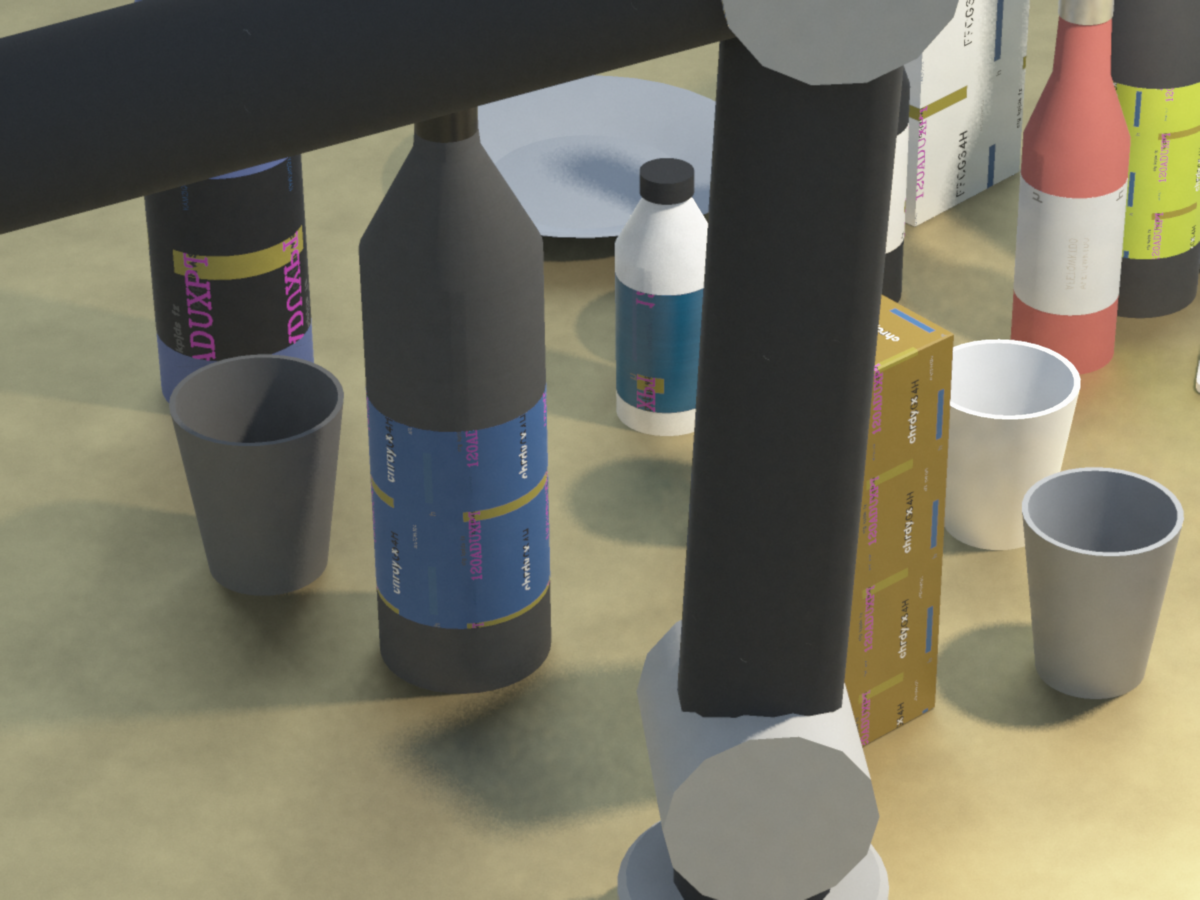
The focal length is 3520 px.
Looking through the camera, the cup at [262, 484] is about 1.79 m away.
The camera is separated from the bottle at [457, 418] by 1.68 m.
In the depth comparison of the surface at [740, 237] and the surface at [519, 477], the closer one is the surface at [740, 237].
The surface at [661, 872] appears at a camera distance of 1.59 m.
Between the surface at [786, 19] and the surface at [410, 582], the one that lies farther from the camera is the surface at [410, 582].
